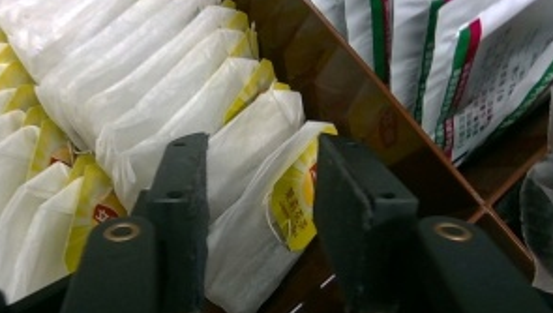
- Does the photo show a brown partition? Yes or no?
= Yes
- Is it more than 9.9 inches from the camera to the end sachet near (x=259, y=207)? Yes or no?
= No
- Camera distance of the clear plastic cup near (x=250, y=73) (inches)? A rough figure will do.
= Not in view
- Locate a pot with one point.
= No pot visible
